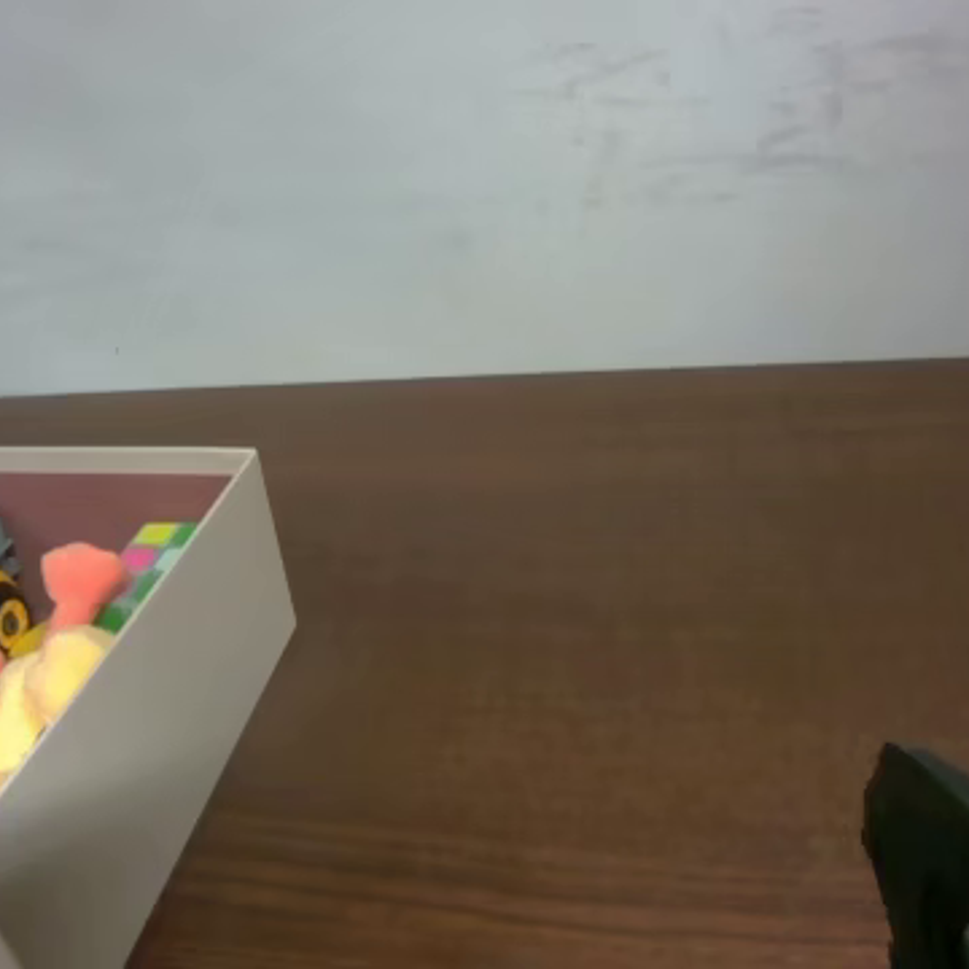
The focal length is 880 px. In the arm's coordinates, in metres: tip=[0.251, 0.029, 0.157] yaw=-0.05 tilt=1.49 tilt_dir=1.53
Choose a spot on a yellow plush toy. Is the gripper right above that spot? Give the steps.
Yellow plush toy: pixel (25, 698)
Where the gripper would land: below the image
Gap right in the image ≈ -0.134 m
Gap up in the image ≈ 0.142 m
Image right, in the arm's axes = (cos(yaw), sin(yaw)) = (cos(-0.05), sin(-0.05)) = (0.999, -0.050)
Image up, in the arm's axes = (-sin(yaw), cos(yaw)) = (0.050, 0.999)
Move = gap right × image right + gap up × image up = -0.134 × (0.999, -0.050) + 0.142 × (0.050, 0.999) = (-0.127, 0.149) m
Goal = tip + move = (0.251, 0.029) + (-0.127, 0.149) = (0.124, 0.178) m
Length of the move = √((-0.127)² + 0.149²) = 0.196 m
Lined up (within 0.02 m)? 0.196 ≥ 0.02, so no
